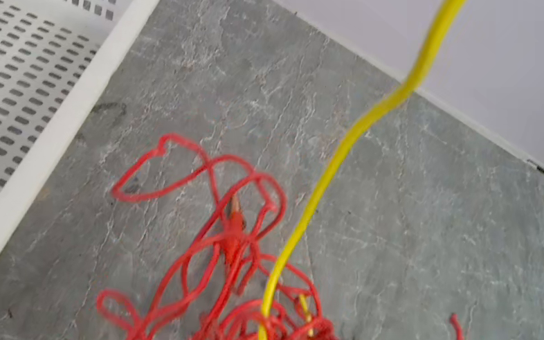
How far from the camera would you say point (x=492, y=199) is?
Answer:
0.433 m.
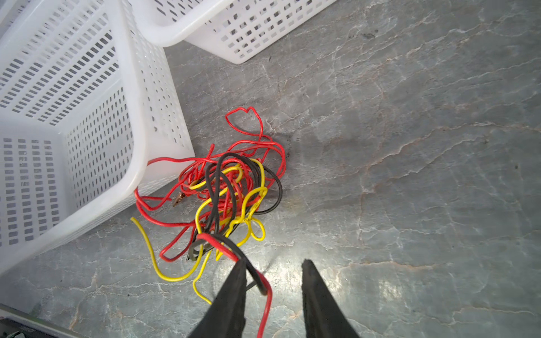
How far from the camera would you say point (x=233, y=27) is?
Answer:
0.173 m.
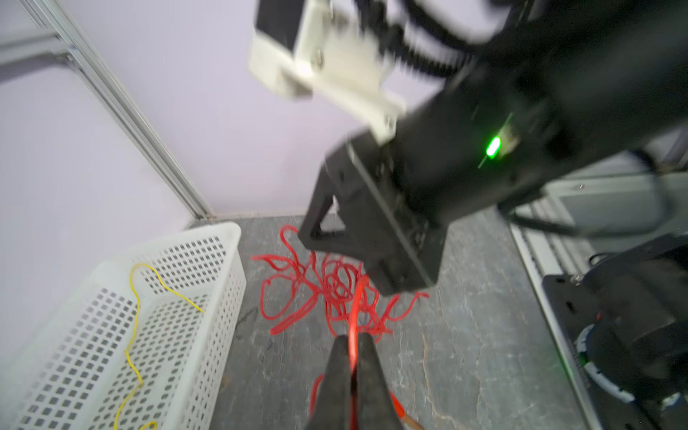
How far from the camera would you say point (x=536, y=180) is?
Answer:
0.085 m.
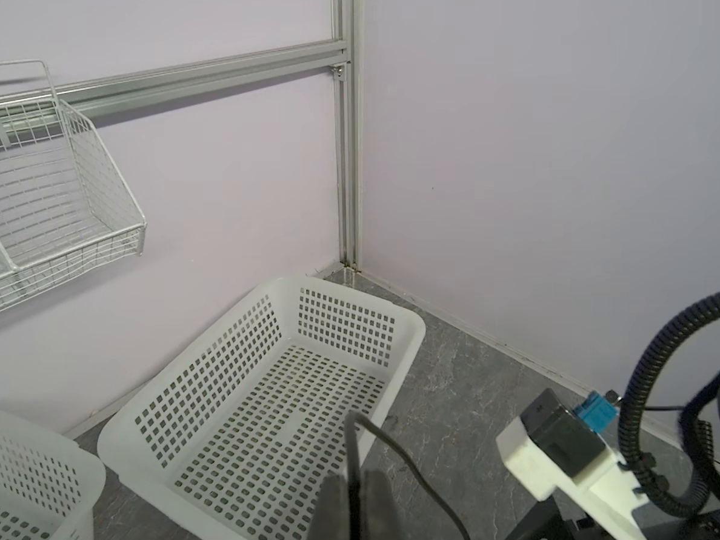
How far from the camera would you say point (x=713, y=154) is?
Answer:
0.462 m.
